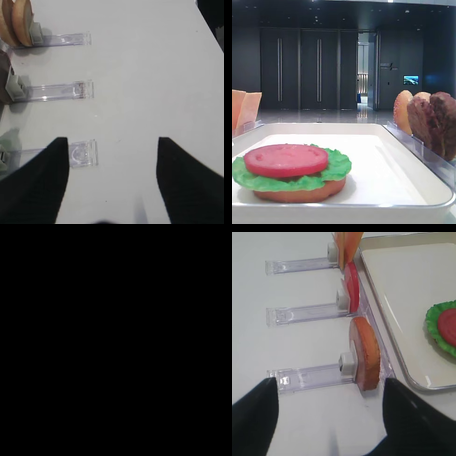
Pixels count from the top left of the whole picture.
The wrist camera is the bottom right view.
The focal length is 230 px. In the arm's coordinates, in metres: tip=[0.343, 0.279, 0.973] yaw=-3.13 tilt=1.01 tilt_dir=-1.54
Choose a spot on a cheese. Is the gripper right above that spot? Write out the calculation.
Cheese: at (341, 246)
Going straight down, the gripper lands at: (335, 453)
Offset right in the image ≈ 0.021 m
Offset up in the image ≈ 0.343 m
Image right, in the arm's axes = (cos(yaw), sin(yaw)) = (cos(-3.13), sin(-3.13)) = (-1.000, -0.012)
Image up, in the arm's axes = (-sin(yaw), cos(yaw)) = (0.012, -1.000)
Move = offset right · image right + offset up · image up = 0.021 · (-1.000, -0.012) + 0.343 · (0.012, -1.000) = (-0.017, -0.343) m
Target = tip + move = (0.343, 0.279) + (-0.017, -0.343) = (0.326, -0.064) m
Distance to move = √((-0.017)² + (-0.343)²) = 0.343 m
Lined up (within 0.02 m)? 0.343 ≥ 0.02, so no
